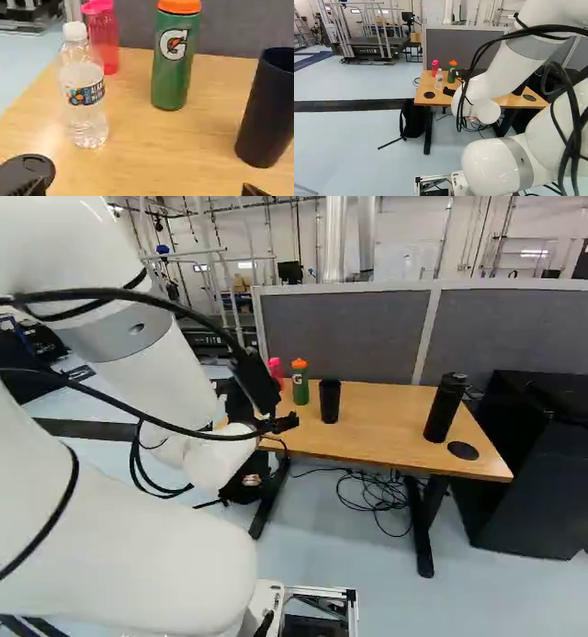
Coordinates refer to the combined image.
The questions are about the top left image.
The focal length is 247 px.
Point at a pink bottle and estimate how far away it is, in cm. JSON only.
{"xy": [104, 38], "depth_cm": 54.4}
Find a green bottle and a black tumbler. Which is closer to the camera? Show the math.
Green bottle: at (172, 66), depth ~ 42.9 cm
Black tumbler: at (280, 110), depth ~ 31.2 cm
Depths: 31.2 < 42.9
Answer: black tumbler
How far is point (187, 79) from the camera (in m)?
0.460
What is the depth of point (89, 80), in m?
0.324
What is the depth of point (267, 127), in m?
0.335
